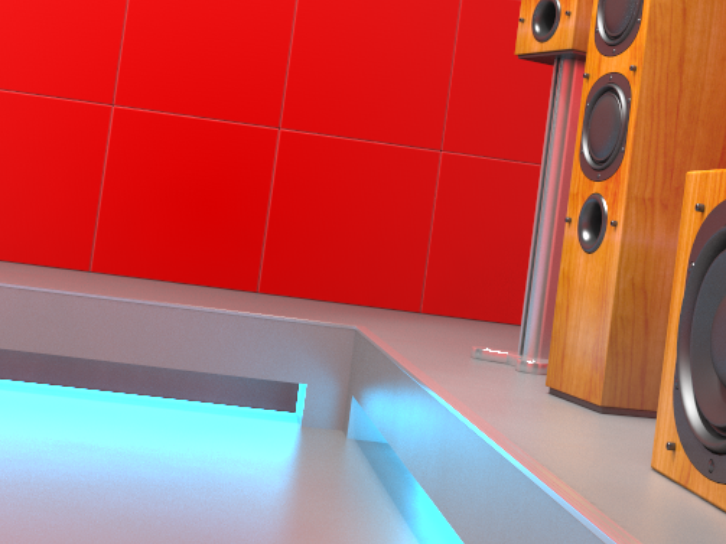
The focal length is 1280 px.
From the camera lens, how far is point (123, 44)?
12.4 feet

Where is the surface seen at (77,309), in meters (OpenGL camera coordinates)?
(-0.67, -0.09, -3.01)

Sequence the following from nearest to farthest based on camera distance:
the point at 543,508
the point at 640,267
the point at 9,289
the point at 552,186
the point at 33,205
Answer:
the point at 543,508
the point at 640,267
the point at 552,186
the point at 9,289
the point at 33,205

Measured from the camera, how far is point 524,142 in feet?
12.9

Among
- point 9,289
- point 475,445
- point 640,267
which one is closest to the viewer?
point 475,445

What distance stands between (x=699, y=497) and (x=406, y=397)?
0.91 meters

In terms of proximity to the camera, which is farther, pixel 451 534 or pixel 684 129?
pixel 451 534

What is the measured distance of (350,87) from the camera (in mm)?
3859

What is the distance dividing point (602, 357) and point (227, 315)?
124 centimetres

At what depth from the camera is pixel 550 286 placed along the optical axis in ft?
8.58

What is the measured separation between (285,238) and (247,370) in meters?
0.86

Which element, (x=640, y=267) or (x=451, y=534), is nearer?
(x=640, y=267)

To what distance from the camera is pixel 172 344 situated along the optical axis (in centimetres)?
304

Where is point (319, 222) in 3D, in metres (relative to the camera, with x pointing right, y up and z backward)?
(-0.13, 0.15, -3.87)

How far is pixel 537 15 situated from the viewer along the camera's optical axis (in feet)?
8.59

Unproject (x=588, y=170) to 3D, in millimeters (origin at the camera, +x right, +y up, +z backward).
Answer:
(378, 170, -2146)

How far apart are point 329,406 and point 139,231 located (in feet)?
3.36

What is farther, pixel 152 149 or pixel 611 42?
pixel 152 149

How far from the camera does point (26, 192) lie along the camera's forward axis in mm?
3761

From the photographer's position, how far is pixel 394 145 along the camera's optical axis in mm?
3886

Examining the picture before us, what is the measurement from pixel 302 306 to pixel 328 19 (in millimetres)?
912

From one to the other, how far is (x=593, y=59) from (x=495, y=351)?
0.73 m

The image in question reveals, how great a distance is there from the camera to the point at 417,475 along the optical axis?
208cm
